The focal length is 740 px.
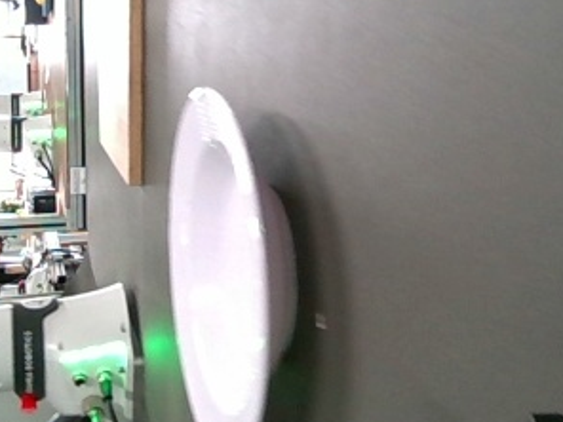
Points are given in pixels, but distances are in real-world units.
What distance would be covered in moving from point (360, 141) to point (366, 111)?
0.014m

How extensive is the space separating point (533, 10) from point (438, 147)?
0.066 meters

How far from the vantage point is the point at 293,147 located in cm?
39.3

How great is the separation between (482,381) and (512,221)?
0.185 feet

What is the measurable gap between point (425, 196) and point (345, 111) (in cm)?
7.8

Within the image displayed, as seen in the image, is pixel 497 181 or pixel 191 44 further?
pixel 191 44

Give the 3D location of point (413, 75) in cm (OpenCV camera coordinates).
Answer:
(5.0, -5.1, 27.0)

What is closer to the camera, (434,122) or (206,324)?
(434,122)

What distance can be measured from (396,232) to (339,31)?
4.02 inches

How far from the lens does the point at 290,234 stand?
39.2 cm

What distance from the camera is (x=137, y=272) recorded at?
3.054ft

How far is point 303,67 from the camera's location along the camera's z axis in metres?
0.376

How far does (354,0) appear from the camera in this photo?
315mm

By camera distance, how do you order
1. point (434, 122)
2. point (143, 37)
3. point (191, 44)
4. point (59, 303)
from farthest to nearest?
1. point (59, 303)
2. point (143, 37)
3. point (191, 44)
4. point (434, 122)

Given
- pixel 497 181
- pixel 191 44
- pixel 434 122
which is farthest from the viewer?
pixel 191 44

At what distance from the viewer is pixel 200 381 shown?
49.3 cm

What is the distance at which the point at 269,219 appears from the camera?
1.237 ft

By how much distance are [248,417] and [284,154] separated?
140 mm

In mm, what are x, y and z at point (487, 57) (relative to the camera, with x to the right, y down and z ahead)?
(65, -48, 226)

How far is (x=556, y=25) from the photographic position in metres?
0.195

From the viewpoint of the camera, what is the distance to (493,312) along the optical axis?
0.757 feet

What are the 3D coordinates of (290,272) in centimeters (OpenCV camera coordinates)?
(0.5, 3.1, 37.5)

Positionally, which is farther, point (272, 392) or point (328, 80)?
point (272, 392)
